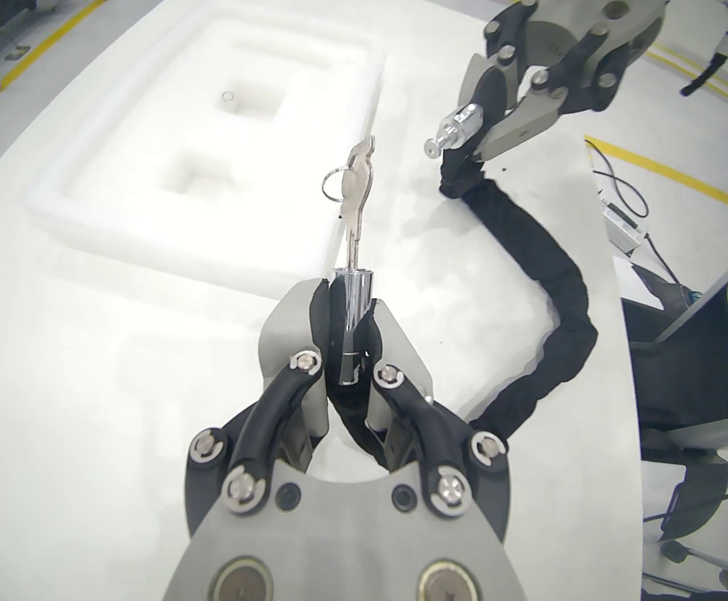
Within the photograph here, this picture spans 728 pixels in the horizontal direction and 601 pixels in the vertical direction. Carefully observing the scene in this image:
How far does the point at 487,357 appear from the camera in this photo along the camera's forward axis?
0.667ft

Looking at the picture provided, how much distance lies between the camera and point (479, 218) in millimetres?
252

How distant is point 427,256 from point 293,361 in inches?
7.11

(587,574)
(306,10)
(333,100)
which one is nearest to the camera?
(587,574)

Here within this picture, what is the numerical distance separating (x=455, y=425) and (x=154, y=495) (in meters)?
0.17

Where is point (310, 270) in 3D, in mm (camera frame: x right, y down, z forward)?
(-22, -21, 161)

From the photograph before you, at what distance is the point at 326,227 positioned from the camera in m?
0.17

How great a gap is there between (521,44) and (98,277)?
1.028ft

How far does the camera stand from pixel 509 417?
18.3 cm

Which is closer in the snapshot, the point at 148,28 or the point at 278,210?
the point at 278,210

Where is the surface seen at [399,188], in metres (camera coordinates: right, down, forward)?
(0.048, -0.110, 0.253)

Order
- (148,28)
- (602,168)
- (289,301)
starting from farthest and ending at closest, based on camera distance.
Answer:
1. (602,168)
2. (148,28)
3. (289,301)

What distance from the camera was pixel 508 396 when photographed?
190 mm

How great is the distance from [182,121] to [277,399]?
238mm

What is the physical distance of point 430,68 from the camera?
33.6 cm

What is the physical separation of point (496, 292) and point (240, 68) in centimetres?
30.3

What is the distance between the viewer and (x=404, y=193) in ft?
0.82

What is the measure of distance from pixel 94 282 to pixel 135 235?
0.06 meters

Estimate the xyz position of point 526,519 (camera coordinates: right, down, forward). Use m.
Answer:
(0.117, 0.140, 0.168)

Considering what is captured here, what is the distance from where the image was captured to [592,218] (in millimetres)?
280

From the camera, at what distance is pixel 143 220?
0.538 feet

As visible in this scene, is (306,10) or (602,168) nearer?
(306,10)
